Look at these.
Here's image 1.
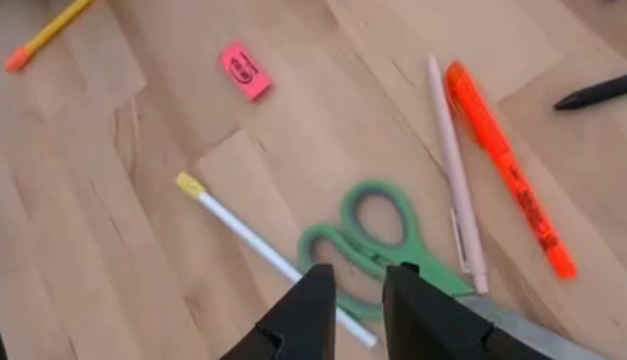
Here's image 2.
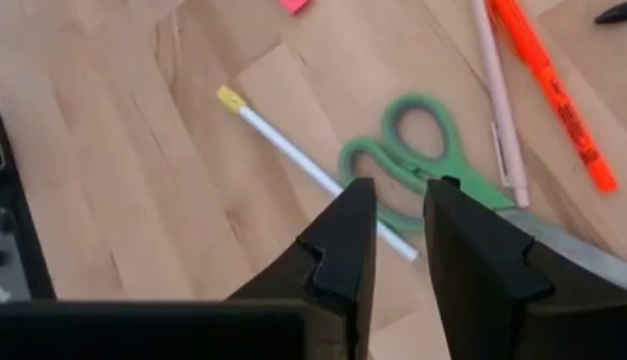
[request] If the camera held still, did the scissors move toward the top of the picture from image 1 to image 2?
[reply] Yes
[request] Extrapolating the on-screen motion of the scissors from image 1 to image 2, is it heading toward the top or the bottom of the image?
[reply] The top
